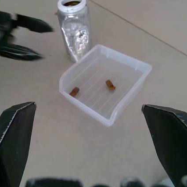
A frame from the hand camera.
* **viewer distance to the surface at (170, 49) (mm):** 349
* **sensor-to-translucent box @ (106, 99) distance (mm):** 285
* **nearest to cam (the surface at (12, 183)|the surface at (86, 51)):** surface at (12, 183)
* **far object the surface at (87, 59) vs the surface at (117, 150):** surface at (87, 59)
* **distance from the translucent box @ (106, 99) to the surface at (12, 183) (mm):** 229
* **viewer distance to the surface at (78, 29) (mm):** 298
